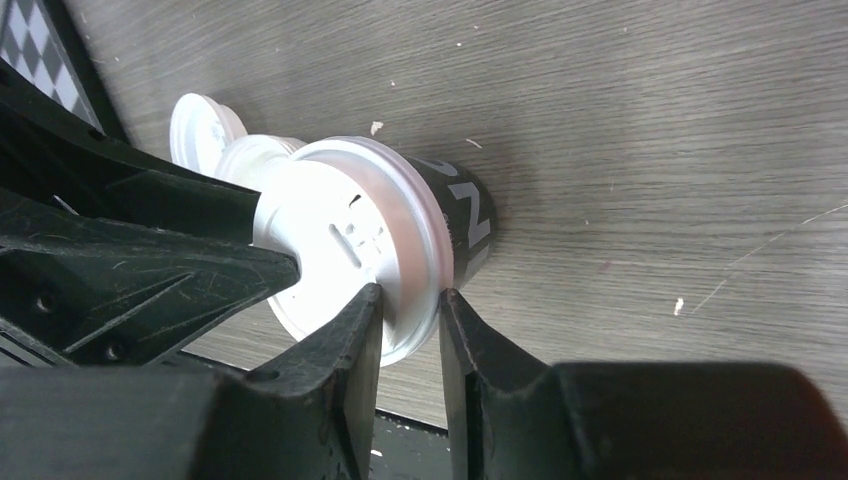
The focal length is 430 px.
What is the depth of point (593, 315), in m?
0.212
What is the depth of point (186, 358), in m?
0.437
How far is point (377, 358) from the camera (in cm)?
13.7
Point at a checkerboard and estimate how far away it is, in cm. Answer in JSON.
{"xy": [33, 52], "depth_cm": 43.8}
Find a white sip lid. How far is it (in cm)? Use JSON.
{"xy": [345, 215], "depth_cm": 14.9}
